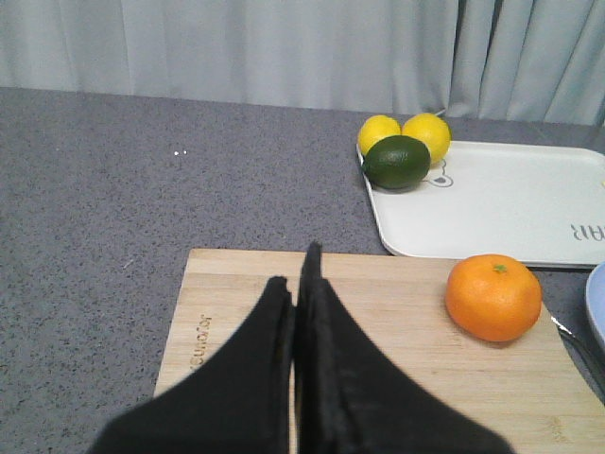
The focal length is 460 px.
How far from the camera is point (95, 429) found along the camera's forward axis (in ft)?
1.06

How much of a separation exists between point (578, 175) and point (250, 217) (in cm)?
47.1

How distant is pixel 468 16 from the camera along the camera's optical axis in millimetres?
700

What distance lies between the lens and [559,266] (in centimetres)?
48.4

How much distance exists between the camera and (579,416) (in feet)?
1.11

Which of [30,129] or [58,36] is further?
[58,36]

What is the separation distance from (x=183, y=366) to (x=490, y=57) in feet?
2.20

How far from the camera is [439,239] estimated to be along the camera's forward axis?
512mm

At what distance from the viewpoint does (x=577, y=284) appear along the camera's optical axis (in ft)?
1.56

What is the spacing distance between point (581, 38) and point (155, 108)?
67.7 cm

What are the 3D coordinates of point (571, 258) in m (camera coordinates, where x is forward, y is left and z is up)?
(0.504, -0.289, -0.057)

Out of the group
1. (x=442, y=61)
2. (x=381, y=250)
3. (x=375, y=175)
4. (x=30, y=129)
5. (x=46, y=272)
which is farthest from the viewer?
(x=442, y=61)

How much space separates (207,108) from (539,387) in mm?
590

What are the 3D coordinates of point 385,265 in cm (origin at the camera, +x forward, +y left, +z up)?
(45.1, -8.0, -5.8)

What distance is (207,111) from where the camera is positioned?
0.74 metres

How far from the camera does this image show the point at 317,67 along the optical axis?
2.438 feet

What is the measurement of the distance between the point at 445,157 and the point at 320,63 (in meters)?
0.25

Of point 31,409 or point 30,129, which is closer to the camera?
point 31,409

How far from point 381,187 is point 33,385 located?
41.5cm

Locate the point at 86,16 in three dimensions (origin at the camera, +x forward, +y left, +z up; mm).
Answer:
(678, 314, 274)

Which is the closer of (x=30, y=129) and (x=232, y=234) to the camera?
(x=232, y=234)

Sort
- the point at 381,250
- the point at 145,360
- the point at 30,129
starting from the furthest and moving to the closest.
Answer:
the point at 30,129
the point at 381,250
the point at 145,360

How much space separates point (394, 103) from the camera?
793 mm
